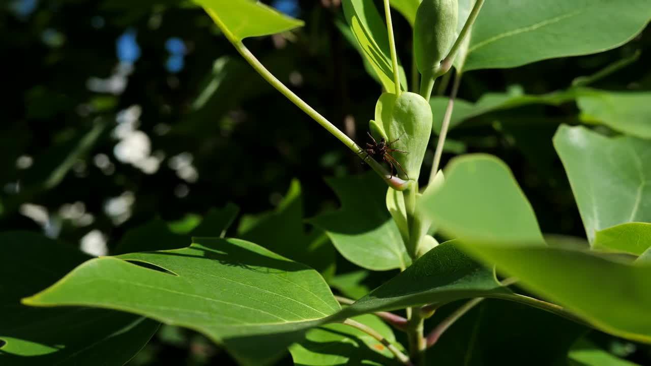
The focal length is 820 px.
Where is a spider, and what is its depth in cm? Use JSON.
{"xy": [384, 152], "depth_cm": 20.6}
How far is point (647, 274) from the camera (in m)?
0.140
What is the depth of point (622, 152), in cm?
27.0
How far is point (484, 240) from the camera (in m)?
0.133
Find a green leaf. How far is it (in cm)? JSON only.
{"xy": [431, 282], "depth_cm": 19.1}
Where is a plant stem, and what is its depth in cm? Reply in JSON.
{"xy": [306, 108], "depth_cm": 19.4}
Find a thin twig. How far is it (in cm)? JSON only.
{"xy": [445, 127], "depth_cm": 23.4}
